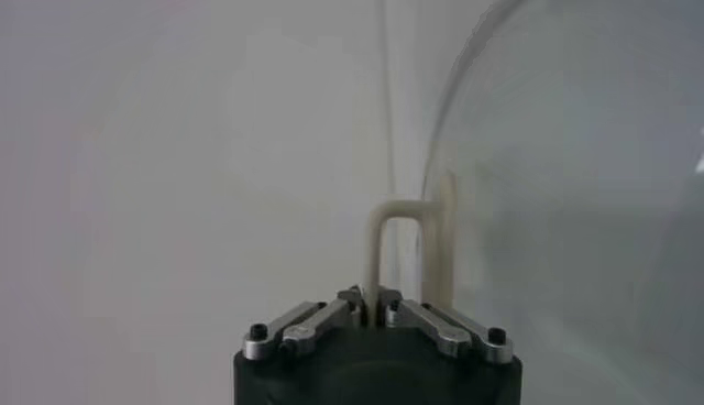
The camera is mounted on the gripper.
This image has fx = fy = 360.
Is pixel (x=344, y=239) farther from the camera than pixel (x=556, y=77), or is it the other way around? Pixel (x=344, y=239), it's more distant.
Is pixel (x=398, y=58) farther from the camera than pixel (x=388, y=160), or is it the other way around? Pixel (x=388, y=160), it's more distant.
What's the camera depth reading for pixel (x=124, y=92)? Give it in centimetres. The depth is 48.8 centimeters.
Pixel (x=150, y=230): more than 30 centimeters from the lens or not? Yes or no? yes
What is the distance between the camera and pixel (x=286, y=155)? Give it in centimetres. Depth: 51.2 centimeters.
If you measured straight from pixel (x=556, y=77) to pixel (x=344, y=239) with a ruler, what would you get? Give it in centimetres. Just about 38.1 centimeters.
Give me the direct distance from pixel (x=398, y=58) to pixel (x=388, y=160). Give it in centimetres. Around 13.9 centimeters, point to point.
